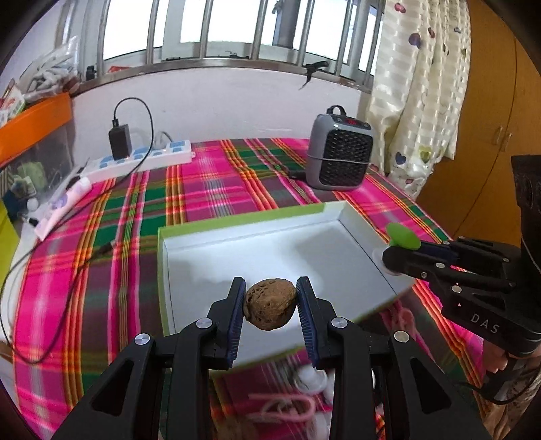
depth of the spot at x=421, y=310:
0.19 m
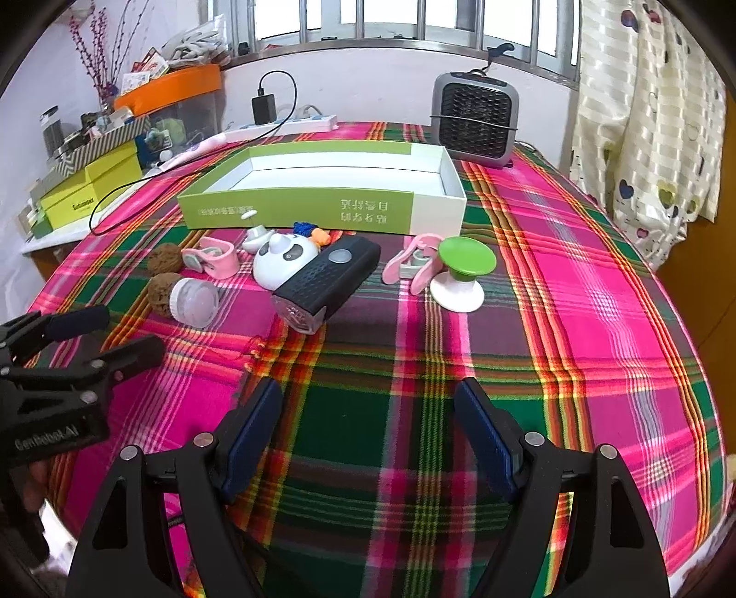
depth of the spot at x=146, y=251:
0.21 m
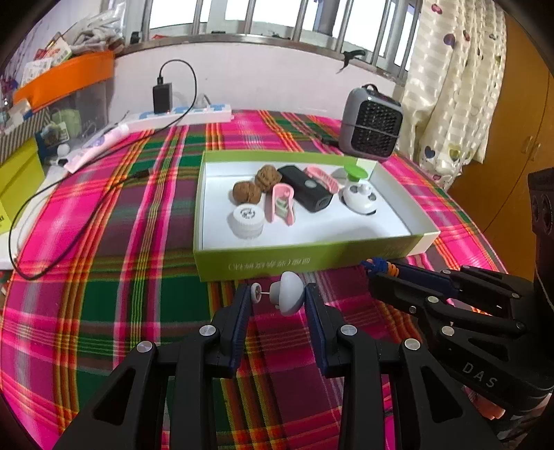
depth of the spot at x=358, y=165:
0.26 m
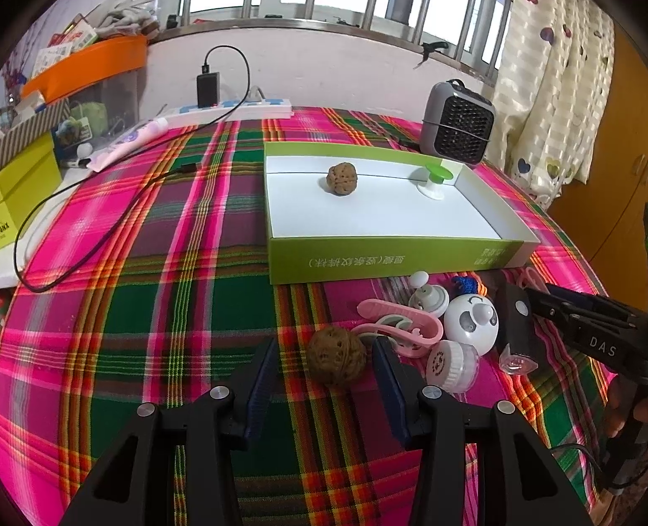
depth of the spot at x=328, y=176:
0.22 m
